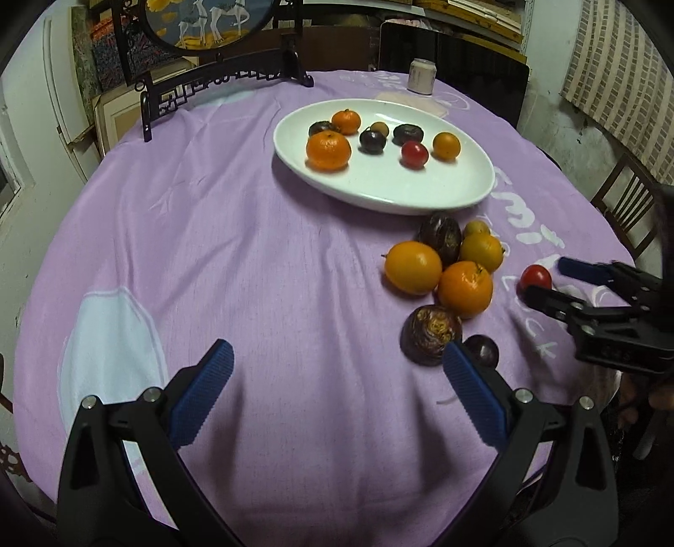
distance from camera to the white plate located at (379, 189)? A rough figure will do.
24 centimeters

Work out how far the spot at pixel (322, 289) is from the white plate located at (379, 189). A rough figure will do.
12 centimeters

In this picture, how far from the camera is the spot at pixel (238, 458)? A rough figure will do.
11 centimeters

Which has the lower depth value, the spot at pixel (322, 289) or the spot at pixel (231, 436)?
The spot at pixel (231, 436)

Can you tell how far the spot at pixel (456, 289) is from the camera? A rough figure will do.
16 centimeters

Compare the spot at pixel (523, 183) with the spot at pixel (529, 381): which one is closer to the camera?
The spot at pixel (529, 381)

